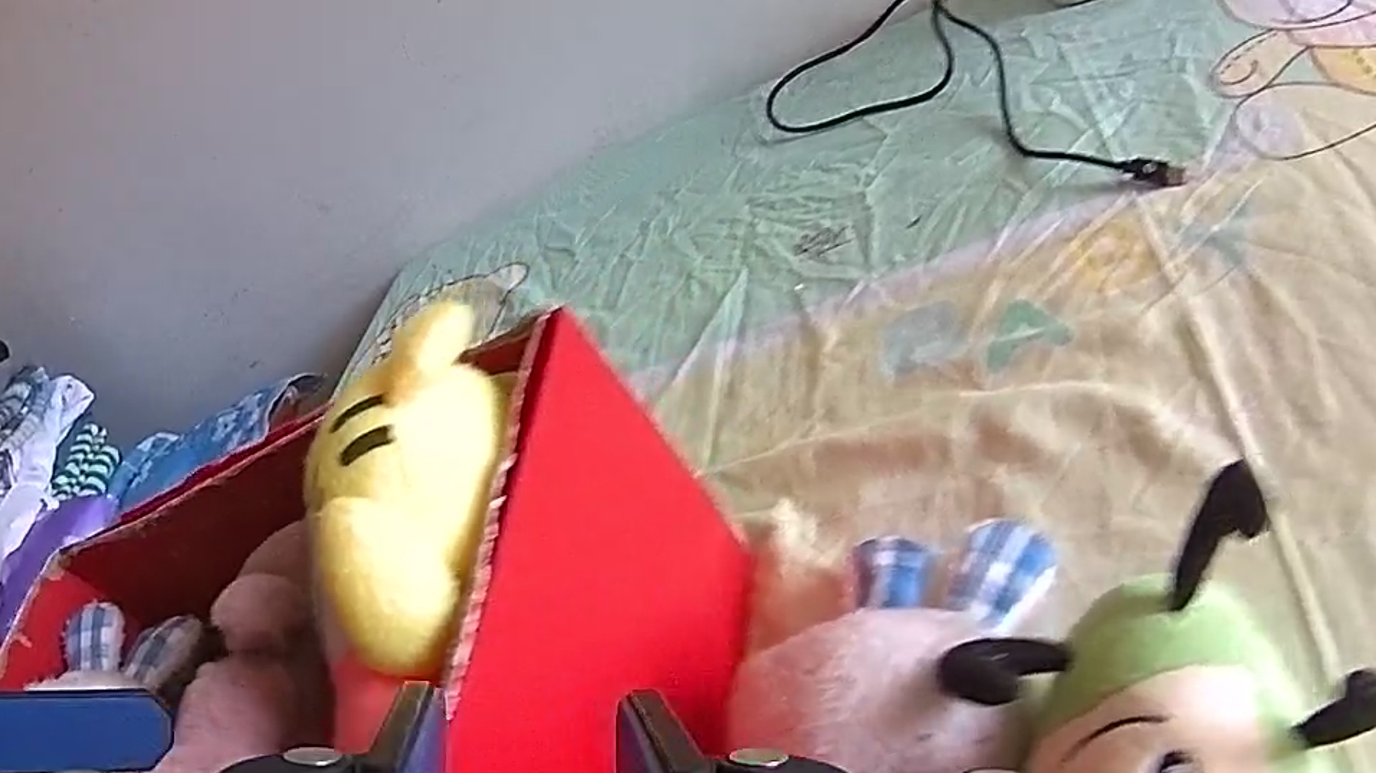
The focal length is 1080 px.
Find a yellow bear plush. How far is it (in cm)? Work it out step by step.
Location: (405, 449)
Edge pixels: (356, 655), (439, 305)
Apparent size = sqrt((439 - 356)**2 + (655 - 305)**2) = 360 px
Physical size ~ 9.3 cm
Distance from the camera = focal length * physical size / apparent size = 1080 * 9.3 / 360 = 27.9 cm
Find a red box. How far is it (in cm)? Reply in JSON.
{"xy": [613, 573], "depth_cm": 30.0}
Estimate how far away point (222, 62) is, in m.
0.761
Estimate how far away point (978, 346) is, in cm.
38.6
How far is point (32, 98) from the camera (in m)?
0.814
